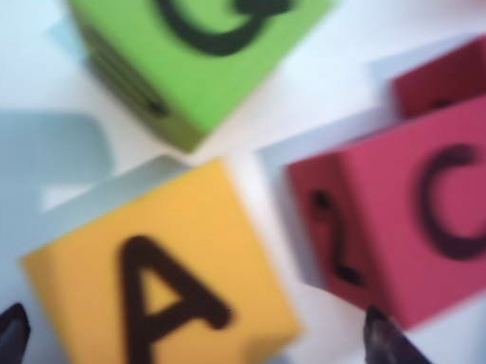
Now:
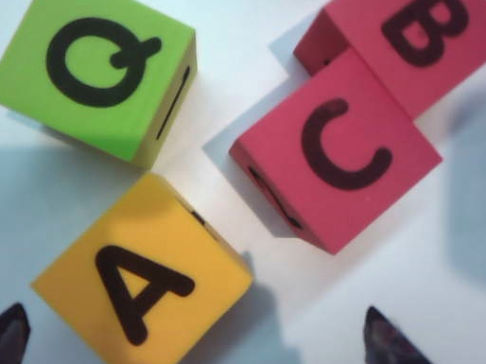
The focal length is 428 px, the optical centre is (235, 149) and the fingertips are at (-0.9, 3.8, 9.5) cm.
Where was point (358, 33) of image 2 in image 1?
out of view
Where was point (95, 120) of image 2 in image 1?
[184, 68]
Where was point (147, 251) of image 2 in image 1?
[187, 259]
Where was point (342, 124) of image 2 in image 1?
[464, 177]
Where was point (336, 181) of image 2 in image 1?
[439, 242]
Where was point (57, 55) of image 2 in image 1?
out of view
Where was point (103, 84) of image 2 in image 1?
[209, 26]
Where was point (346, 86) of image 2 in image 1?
out of view
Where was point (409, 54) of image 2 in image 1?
out of view
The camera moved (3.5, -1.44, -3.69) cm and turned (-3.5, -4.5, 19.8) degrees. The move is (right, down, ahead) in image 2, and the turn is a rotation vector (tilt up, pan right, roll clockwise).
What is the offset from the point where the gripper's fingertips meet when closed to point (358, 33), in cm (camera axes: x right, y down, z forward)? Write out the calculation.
Match in image 1: out of view, so can't triangulate
Depth by eye ≈ 14.7 cm
Right of the camera = (x − centre x) × depth / focal length = (358 − 235) × 14.7 / 428 = 4.2 cm
Down from the camera = (y − centre y) × depth / focal length = (33 − 149) × 14.7 / 428 = -4.0 cm
From the fingertips = (right, down, depth) − fingertips = (4.2, -4.0, 14.7) − (-0.9, 3.8, 9.5) = (5.1, -7.8, 5.2) cm
Between the fingers? no
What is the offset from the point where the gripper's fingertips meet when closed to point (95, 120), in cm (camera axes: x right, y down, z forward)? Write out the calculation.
Match in image 1: (184, 68)
Lens distortion: small
Without the rotation = (184, 68) rotated by (3.5, 4.5, -19.8) degrees = (188, 58)
Shift in x = 188 − 95 = 93 px
Pixels from centre = 188 − 235 = -47 px
Depth = (focal length × move right − pixels from centre × move ahead) / shift = (428 × 3.5 − (-47) × (-3.69)) / 93 = (1498 − 173.43) / 93 = 1324.57 / 93 = 14.2 cm
Right of the camera = (x − centre x) × depth / focal length = (95 − 235) × 14.2 / 428 = -4.6 cm
Down from the camera = (y − centre y) × depth / focal length = (120 − 149) × 14.2 / 428 = -1.0 cm
From the fingertips = (right, down, depth) − fingertips = (-4.6, -1.0, 14.2) − (-0.9, 3.8, 9.5) = (-3.7, -4.8, 4.7) cm
Between the fingers? no
